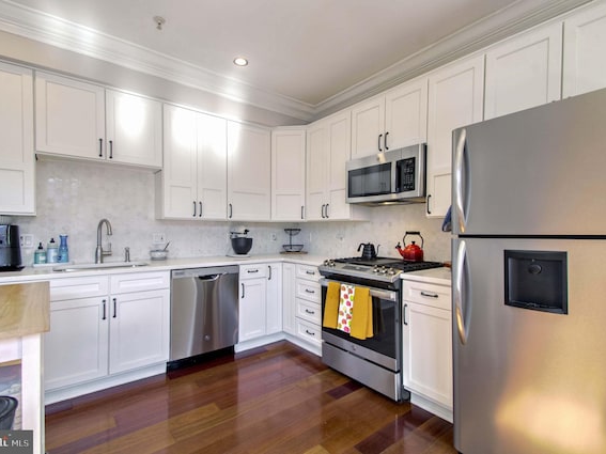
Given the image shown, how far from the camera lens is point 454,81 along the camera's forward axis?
2229 millimetres

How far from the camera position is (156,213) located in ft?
10.4

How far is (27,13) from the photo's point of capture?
2155mm

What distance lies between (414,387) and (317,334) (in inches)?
41.1

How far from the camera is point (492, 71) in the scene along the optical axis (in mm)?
2035

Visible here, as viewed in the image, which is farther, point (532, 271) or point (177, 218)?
point (177, 218)

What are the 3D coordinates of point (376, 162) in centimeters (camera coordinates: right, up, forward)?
(65, 57, 274)

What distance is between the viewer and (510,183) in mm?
1440

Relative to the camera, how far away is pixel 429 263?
256 cm

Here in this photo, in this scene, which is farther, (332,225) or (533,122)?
(332,225)

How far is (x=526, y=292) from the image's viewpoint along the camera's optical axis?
142 cm

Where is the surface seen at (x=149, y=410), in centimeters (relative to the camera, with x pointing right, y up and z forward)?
(-106, -127, 213)

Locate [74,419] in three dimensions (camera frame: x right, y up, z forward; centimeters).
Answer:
(-150, -126, 202)

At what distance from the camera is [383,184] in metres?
2.69

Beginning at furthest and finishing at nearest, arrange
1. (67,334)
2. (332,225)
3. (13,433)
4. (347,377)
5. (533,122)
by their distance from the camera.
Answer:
(332,225) → (347,377) → (67,334) → (533,122) → (13,433)

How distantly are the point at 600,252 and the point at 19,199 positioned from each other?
3441mm

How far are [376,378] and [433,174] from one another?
1.60 meters

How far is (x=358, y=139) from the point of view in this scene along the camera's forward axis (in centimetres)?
299

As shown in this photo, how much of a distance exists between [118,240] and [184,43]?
1.88 m

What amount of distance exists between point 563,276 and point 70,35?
347 cm

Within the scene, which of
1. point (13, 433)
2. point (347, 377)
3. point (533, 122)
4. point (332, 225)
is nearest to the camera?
point (13, 433)

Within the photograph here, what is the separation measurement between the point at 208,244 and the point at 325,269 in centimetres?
151

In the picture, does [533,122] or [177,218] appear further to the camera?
[177,218]
